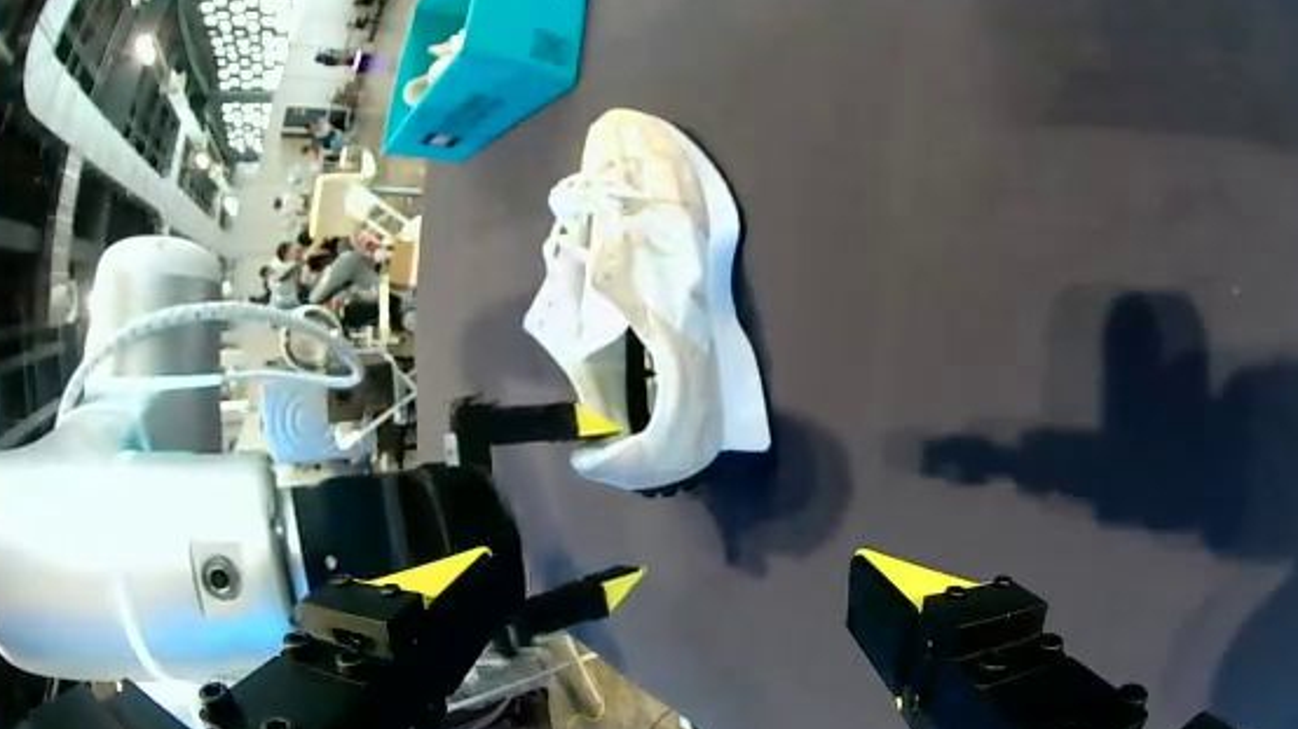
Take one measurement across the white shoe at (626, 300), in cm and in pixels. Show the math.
Real size ~ 13.3 cm
Edges: (529, 315), (728, 286)
Apparent size = sqrt((728 - 529)**2 + (315 - 286)**2) = 201 px
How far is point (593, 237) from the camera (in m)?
0.287
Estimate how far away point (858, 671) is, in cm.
27.7
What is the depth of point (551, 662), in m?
2.192
